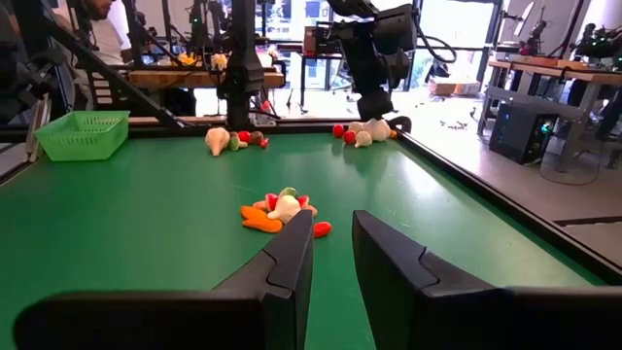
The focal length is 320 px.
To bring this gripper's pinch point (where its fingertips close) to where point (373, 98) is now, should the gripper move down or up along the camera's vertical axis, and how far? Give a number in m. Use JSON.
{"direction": "up", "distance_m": 0.163}

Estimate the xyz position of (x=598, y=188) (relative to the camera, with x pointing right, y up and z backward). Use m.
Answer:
(2.102, -0.100, -2.274)

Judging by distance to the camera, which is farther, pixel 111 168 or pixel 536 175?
pixel 536 175

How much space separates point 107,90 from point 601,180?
319.6cm

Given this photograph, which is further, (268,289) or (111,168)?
(111,168)

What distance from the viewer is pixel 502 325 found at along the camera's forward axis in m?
0.037

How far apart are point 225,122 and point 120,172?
0.283 m

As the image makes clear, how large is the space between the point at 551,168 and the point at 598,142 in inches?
30.49

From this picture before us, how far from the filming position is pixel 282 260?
0.230 feet

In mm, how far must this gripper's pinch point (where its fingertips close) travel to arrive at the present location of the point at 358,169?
483

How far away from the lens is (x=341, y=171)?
0.574 metres

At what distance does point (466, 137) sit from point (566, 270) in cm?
312.6

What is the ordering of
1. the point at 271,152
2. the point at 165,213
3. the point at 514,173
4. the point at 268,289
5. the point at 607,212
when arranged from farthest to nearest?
1. the point at 514,173
2. the point at 607,212
3. the point at 271,152
4. the point at 165,213
5. the point at 268,289

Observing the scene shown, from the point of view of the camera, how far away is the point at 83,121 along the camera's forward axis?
681 millimetres

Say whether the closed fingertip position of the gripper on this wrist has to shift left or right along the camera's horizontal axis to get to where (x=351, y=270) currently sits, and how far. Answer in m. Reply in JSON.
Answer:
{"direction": "right", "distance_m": 0.034}

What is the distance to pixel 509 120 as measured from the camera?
2862 millimetres

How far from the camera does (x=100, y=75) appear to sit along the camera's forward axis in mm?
779

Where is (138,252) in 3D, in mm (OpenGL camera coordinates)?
(-193, -88, -354)

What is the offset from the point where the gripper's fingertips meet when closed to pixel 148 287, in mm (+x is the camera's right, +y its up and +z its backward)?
(-169, -92, -199)

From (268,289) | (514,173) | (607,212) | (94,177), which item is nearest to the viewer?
(268,289)

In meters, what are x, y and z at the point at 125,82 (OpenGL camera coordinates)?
(-0.433, 0.217, -0.739)

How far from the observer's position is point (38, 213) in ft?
1.372

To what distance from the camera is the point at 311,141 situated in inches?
28.52

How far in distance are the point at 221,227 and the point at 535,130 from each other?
10.039ft

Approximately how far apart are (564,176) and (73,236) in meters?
3.081

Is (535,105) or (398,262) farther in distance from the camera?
(535,105)

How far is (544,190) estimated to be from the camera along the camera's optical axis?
2205mm
